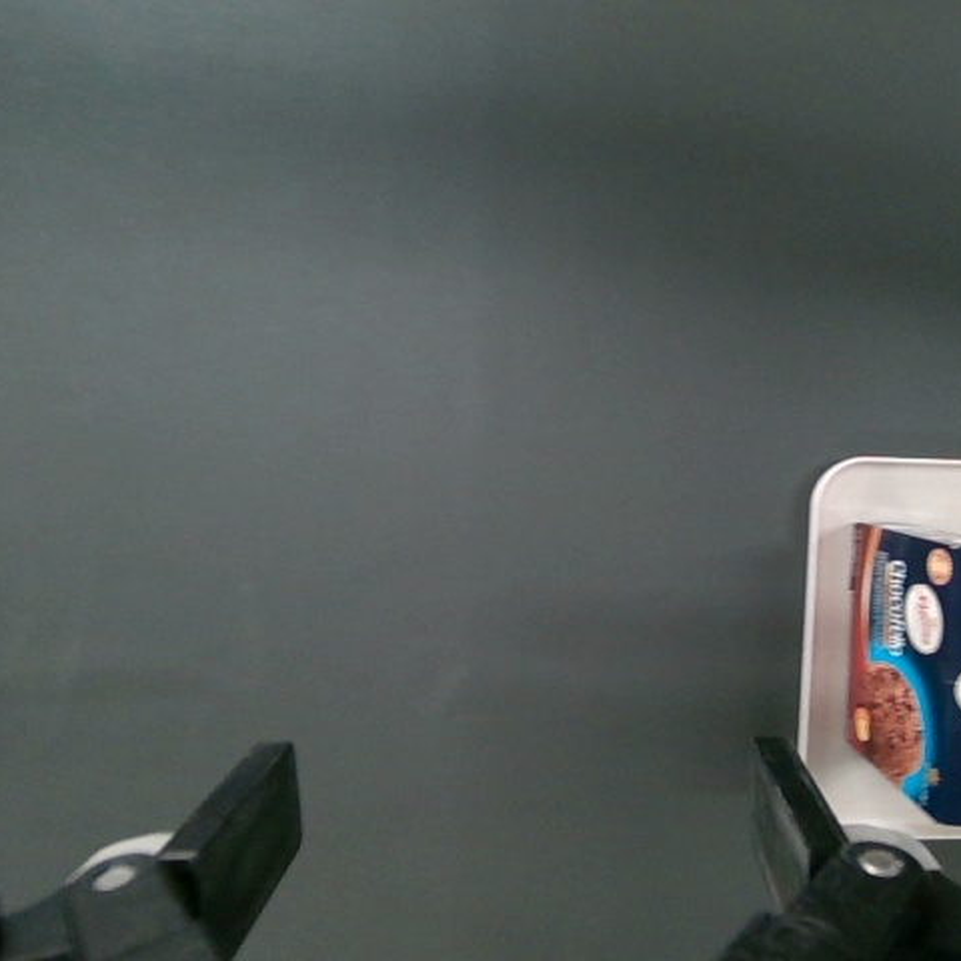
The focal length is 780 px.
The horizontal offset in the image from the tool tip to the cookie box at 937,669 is 0.21 metres right.
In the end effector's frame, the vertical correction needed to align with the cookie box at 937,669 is 0.09 metres down.
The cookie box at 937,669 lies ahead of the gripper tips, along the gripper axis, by 0.25 metres.
